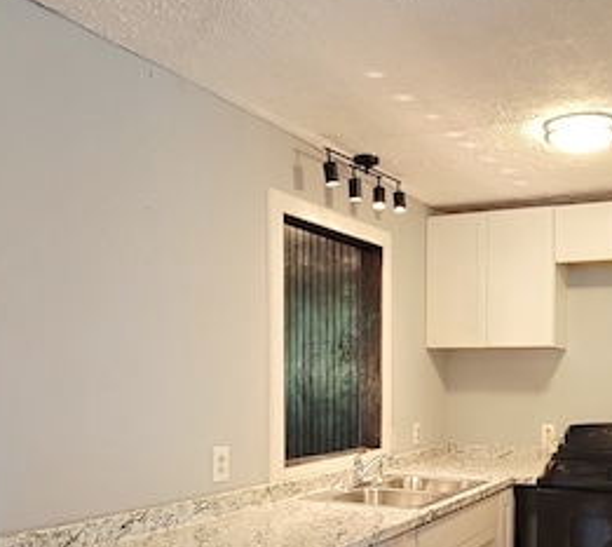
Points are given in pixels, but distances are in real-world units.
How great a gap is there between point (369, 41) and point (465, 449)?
2.62m

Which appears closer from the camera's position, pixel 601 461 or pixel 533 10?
pixel 533 10

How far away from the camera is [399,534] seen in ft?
7.54

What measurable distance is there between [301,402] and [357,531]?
0.93 metres

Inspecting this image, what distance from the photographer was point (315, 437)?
313 centimetres

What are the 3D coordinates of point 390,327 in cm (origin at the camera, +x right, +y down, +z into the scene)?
(41, 27, 363)

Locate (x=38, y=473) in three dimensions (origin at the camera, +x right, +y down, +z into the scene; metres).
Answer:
(-0.65, 0.50, 1.90)

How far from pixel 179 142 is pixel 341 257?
118 centimetres

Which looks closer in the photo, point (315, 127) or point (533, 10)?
point (533, 10)

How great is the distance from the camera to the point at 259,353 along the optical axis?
2.70m

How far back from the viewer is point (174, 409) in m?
2.33

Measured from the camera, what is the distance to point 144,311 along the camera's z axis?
7.40 ft

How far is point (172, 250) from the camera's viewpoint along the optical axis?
237cm

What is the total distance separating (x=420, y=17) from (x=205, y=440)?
1381 mm

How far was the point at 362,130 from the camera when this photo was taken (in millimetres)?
2896

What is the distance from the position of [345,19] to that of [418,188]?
178 centimetres

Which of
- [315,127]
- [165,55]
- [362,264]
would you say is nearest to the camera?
[165,55]

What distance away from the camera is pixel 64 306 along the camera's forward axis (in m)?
2.02

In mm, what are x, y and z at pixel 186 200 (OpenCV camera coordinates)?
(-354, -207, 2449)

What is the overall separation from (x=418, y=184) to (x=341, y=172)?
23.2 inches

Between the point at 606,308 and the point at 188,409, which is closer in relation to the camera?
the point at 188,409

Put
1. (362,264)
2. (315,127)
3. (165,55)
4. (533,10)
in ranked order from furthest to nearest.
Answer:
(362,264) > (315,127) > (165,55) > (533,10)

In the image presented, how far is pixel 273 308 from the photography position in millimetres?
2764
